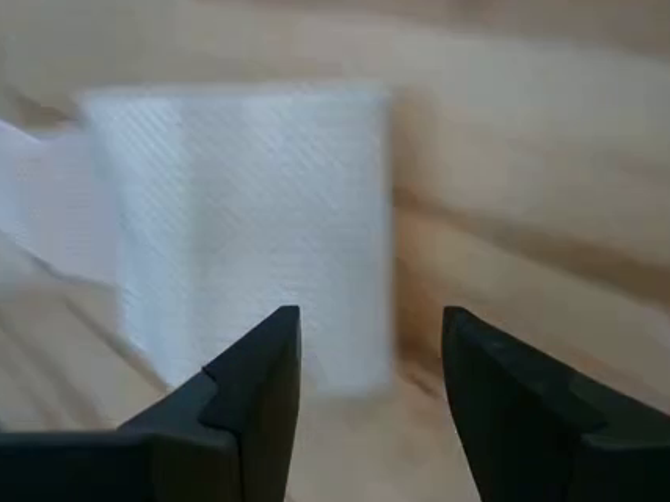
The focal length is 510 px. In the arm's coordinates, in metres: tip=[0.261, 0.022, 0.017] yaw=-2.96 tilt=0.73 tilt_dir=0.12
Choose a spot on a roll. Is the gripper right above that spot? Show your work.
Roll: at (240, 223)
Going straight down, the gripper lands at: (439, 288)
Gap right in the image ≈ -0.053 m
Gap up in the image ≈ 0.011 m
Image right, in the arm's axes = (cos(yaw), sin(yaw)) = (cos(-2.96), sin(-2.96)) = (-0.984, -0.181)
Image up, in the arm's axes = (-sin(yaw), cos(yaw)) = (0.181, -0.984)
Move = gap right × image right + gap up × image up = -0.053 × (-0.984, -0.181) + 0.011 × (0.181, -0.984) = (0.054, -0.001) m
Goal = tip + move = (0.261, 0.022) + (0.054, -0.001) = (0.315, 0.021) m
Length of the move = √(0.054² + (-0.001)²) = 0.054 m
Lined up (within 0.02 m)? 0.054 ≥ 0.02, so no
